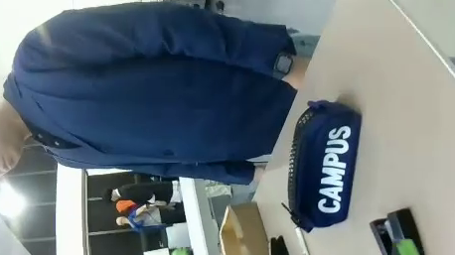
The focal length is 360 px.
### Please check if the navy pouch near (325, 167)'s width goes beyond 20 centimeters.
No

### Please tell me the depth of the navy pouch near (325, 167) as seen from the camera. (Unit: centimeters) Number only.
55.5

